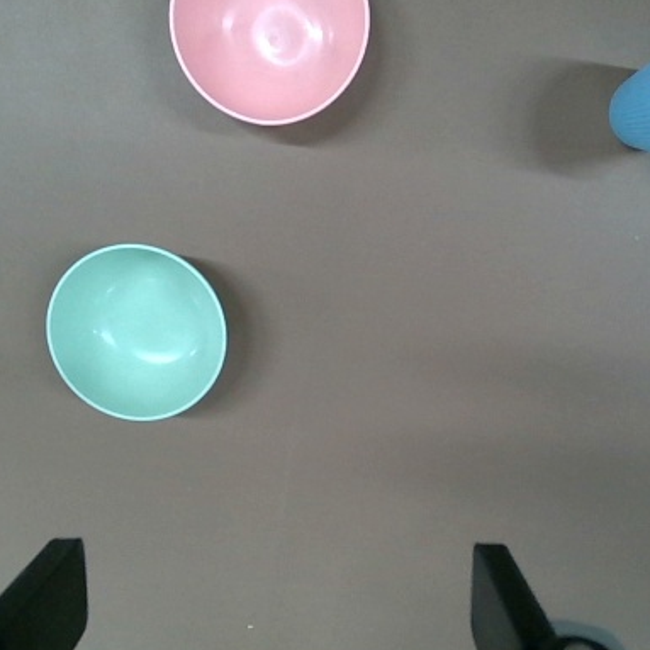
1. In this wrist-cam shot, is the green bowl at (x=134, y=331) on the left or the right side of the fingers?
Left.
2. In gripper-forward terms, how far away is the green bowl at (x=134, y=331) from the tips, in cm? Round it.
38 cm.
